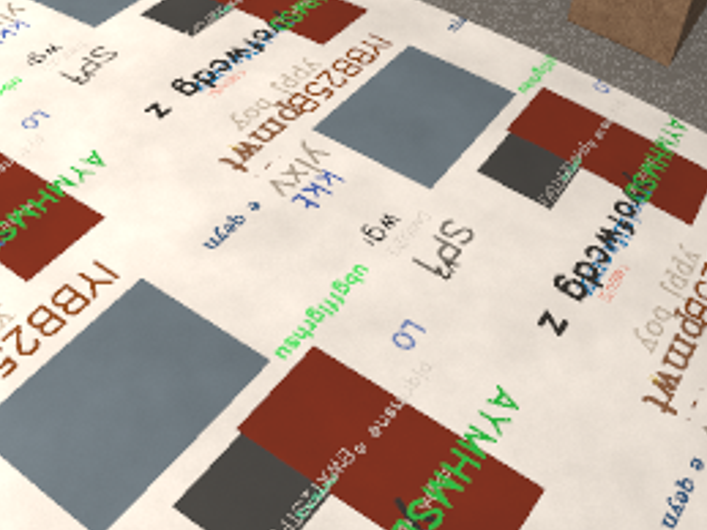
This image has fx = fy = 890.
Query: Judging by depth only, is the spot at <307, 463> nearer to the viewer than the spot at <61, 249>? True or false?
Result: True.
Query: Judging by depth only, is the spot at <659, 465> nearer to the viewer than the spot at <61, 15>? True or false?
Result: True.
